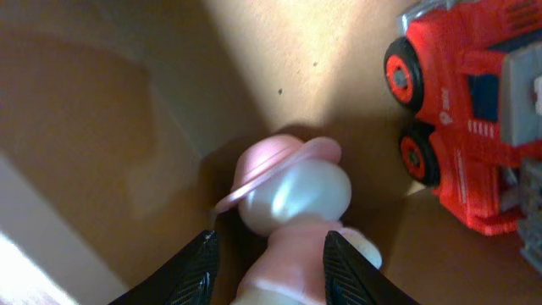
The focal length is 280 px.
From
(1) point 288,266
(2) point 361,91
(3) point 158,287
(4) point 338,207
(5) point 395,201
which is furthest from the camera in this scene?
(5) point 395,201

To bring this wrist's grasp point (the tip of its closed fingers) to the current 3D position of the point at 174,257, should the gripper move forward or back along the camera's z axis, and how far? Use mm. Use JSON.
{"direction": "back", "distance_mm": 24}

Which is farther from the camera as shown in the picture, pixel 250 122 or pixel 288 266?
pixel 250 122

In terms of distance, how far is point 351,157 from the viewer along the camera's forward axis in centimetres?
15.1

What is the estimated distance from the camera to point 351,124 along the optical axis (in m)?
0.145

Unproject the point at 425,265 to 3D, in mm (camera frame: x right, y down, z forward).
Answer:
(70, 51, 121)

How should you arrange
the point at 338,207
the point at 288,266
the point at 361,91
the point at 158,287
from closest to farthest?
the point at 158,287 → the point at 288,266 → the point at 338,207 → the point at 361,91

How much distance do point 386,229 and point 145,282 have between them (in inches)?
5.07

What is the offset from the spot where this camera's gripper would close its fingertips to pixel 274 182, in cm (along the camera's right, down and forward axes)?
(0.3, -2.2, 1.6)

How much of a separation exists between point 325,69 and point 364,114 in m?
0.031

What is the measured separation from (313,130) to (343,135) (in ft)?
0.053

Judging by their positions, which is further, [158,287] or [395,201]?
[395,201]

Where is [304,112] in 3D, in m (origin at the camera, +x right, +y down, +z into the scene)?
(0.019, -0.020, 0.143)

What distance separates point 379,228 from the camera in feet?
0.498

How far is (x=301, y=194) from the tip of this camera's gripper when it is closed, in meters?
0.027

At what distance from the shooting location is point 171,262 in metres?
0.068

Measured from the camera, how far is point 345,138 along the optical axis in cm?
14.7

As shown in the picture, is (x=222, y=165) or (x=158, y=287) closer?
(x=158, y=287)

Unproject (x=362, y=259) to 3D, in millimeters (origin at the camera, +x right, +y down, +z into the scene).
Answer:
(24, 28, 71)

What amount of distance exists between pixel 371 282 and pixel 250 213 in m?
0.060

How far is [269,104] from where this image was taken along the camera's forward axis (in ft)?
0.465

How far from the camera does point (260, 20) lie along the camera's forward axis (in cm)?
12.8

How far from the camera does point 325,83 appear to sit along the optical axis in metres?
0.138

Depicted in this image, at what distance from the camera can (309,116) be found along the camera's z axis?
0.471 feet

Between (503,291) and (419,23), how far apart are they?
0.104m

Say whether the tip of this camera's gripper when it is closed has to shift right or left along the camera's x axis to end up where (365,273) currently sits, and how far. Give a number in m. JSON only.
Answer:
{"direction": "right", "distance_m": 0.023}

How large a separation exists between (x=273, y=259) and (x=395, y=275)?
6.5 centimetres
